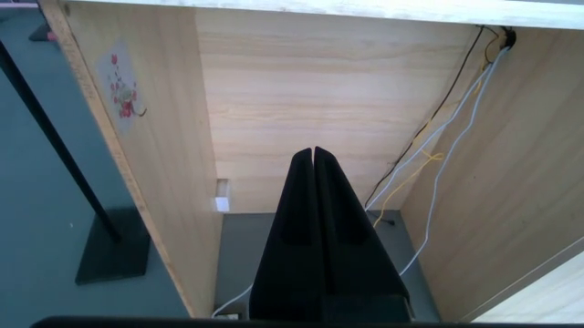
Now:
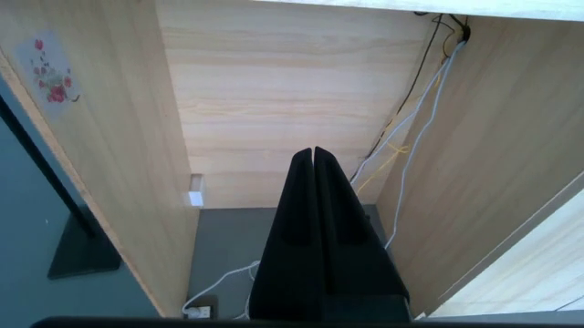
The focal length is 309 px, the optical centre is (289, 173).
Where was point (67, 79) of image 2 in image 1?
[133, 93]
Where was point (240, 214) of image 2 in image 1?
[264, 219]
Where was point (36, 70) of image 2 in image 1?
[112, 86]
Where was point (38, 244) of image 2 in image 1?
[65, 249]
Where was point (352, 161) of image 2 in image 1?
[382, 167]
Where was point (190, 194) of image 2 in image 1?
[216, 199]
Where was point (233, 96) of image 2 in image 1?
[265, 101]
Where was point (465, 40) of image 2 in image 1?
[509, 46]
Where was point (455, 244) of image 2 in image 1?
[495, 255]
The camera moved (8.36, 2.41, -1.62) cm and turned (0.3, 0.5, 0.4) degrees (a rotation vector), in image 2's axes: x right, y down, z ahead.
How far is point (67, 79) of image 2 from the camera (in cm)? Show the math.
Match in image 1: (133, 93)
Lens distortion: small
Without the rotation = (133, 93) rotated by (-0.3, -0.5, -0.4) degrees = (129, 95)
Disparity in x = 129 - 67 = 62 px
Pixels from centre = 129 - 289 = -160 px
Depth = (focal length * move right - pixels from centre * move ahead) / disparity = (309 * 8.36 - (-160) * (-1.62)) / 62 = (2583.24 - 259.2) / 62 = 2324.04 / 62 = 37.5 cm
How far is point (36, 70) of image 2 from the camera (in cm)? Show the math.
Match in image 1: (112, 86)
Lens distortion: small
Without the rotation = (112, 86) rotated by (-0.3, -0.5, -0.4) degrees = (108, 89)
Disparity in x = 108 - 36 = 72 px
Pixels from centre = 108 - 289 = -181 px
Depth = (focal length * move right - pixels from centre * move ahead) / disparity = (309 * 8.36 - (-181) * (-1.62)) / 72 = (2583.24 - 293.22) / 72 = 2290.02 / 72 = 31.8 cm
